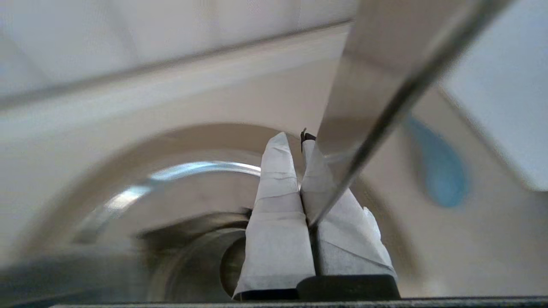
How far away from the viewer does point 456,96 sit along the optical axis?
284 mm

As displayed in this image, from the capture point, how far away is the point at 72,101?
0.24 meters

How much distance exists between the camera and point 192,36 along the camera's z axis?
0.841ft

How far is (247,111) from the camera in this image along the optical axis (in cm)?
27.1

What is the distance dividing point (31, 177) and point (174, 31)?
174 mm

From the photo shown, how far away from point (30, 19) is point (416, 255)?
1.141 ft

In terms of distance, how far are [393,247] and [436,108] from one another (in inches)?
6.30

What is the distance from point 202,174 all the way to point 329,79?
16.7 centimetres

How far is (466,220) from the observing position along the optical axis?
9.54 inches

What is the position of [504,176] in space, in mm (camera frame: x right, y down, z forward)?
(220, 21, 263)

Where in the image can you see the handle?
(385,102)

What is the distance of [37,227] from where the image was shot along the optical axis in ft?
0.69

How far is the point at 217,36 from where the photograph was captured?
26.5cm

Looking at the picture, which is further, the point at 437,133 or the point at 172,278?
the point at 437,133

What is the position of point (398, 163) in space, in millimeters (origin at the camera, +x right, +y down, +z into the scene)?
(117, 8, 262)

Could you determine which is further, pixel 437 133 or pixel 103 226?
pixel 437 133

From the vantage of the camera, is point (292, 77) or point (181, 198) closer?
point (181, 198)

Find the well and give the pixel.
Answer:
(188, 256)

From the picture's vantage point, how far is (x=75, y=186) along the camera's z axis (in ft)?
0.74
